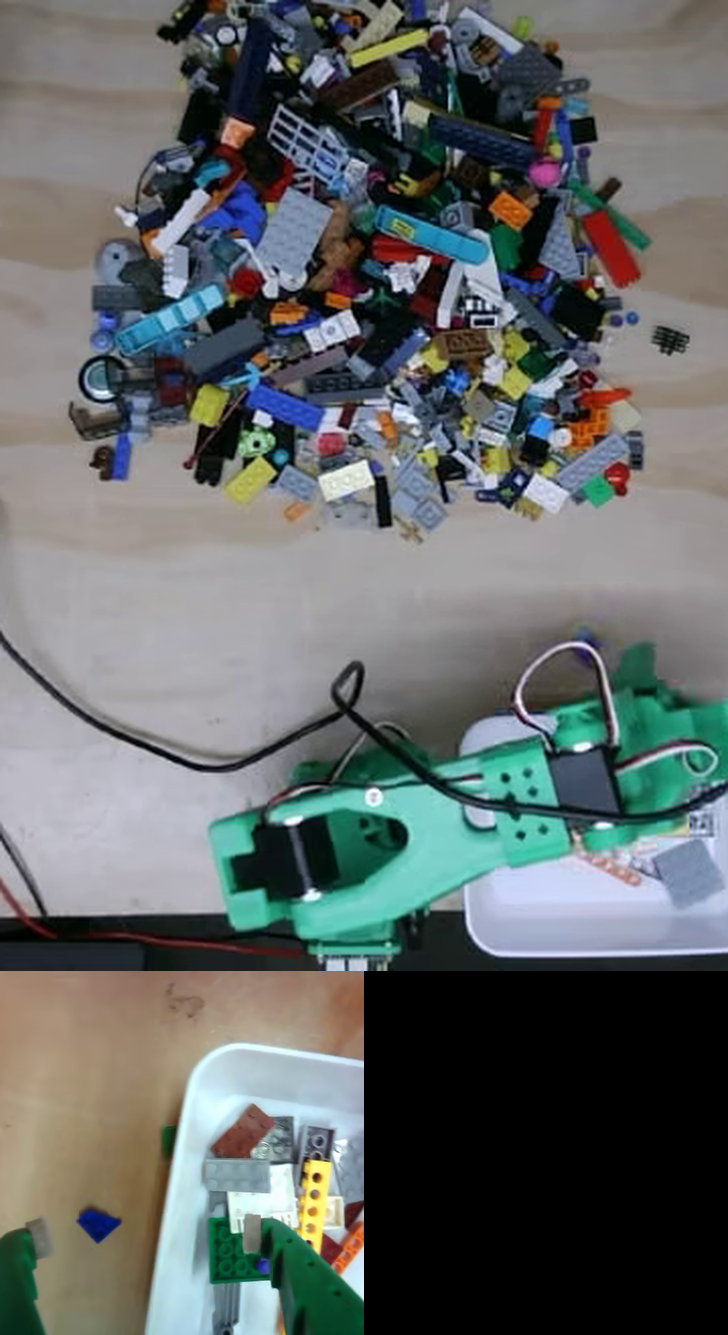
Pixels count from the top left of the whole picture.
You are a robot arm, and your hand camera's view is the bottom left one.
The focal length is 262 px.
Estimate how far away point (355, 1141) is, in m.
0.182
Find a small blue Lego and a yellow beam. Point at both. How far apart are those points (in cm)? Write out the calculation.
Small blue Lego: at (99, 1225), depth ≈ 18.5 cm
Yellow beam: at (313, 1202), depth ≈ 17.1 cm
Gap across the image ≈ 14.5 cm
Depth gap = 18.5 - 17.1 = 1.4 cm
Distance = √(gap across the image² + depth gap²) = √(14.5² + 1.4²) = 14.6 cm
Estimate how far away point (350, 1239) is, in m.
0.183
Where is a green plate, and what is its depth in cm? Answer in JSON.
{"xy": [227, 1254], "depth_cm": 16.9}
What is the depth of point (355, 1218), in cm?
18.9
